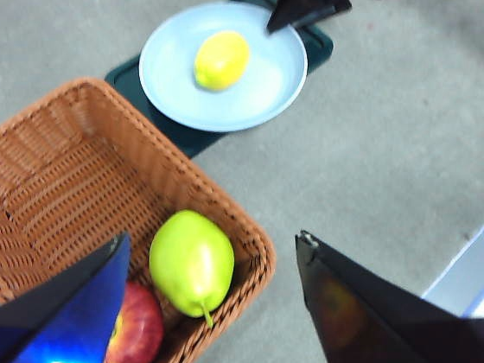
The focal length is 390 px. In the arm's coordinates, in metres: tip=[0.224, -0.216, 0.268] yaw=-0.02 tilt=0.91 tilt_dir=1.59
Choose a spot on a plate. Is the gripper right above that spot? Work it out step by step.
Plate: pixel (276, 79)
Spot straight below the gripper: (230, 348)
Error right in the image ≈ 0.066 m
Error up in the image ≈ 0.296 m
Image right, in the arm's axes = (cos(yaw), sin(yaw)) = (cos(-0.02), sin(-0.02)) = (1.000, -0.020)
Image up, in the arm's axes = (-sin(yaw), cos(yaw)) = (0.020, 1.000)
Move = error right × image right + error up × image up = 0.066 × (1.000, -0.020) + 0.296 × (0.020, 1.000) = (0.072, 0.295) m
Target = tip + move = (0.224, -0.216) + (0.072, 0.295) = (0.296, 0.079) m
Distance to move = √(0.072² + 0.295²) = 0.304 m
Lined up (within 0.02 m)? 0.304 ≥ 0.02, so no
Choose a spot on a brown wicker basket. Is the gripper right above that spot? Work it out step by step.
Brown wicker basket: pixel (43, 174)
Spot straight below the gripper: (230, 348)
Error right in the image ≈ -0.198 m
Error up in the image ≈ 0.174 m
Image right, in the arm's axes = (cos(yaw), sin(yaw)) = (cos(-0.02), sin(-0.02)) = (1.000, -0.020)
Image up, in the arm's axes = (-sin(yaw), cos(yaw)) = (0.020, 1.000)
Move = error right × image right + error up × image up = -0.198 × (1.000, -0.020) + 0.174 × (0.020, 1.000) = (-0.195, 0.178) m
Target = tip + move = (0.224, -0.216) + (-0.195, 0.178) = (0.029, -0.038) m
Distance to move = √((-0.195)² + 0.178²) = 0.264 m
Lined up (within 0.02 m)? 0.264 ≥ 0.02, so no
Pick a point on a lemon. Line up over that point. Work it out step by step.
Lemon: pixel (221, 59)
Spot straight below the gripper: (230, 348)
Error right in the image ≈ 0.001 m
Error up in the image ≈ 0.285 m
Image right, in the arm's axes = (cos(yaw), sin(yaw)) = (cos(-0.02), sin(-0.02)) = (1.000, -0.020)
Image up, in the arm's axes = (-sin(yaw), cos(yaw)) = (0.020, 1.000)
Move = error right × image right + error up × image up = 0.001 × (1.000, -0.020) + 0.285 × (0.020, 1.000) = (0.007, 0.285) m
Target = tip + move = (0.224, -0.216) + (0.007, 0.285) = (0.231, 0.069) m
Distance to move = √(0.007² + 0.285²) = 0.285 m
Lined up before moving (within 0.02 m)? 0.285 ≥ 0.02, so no
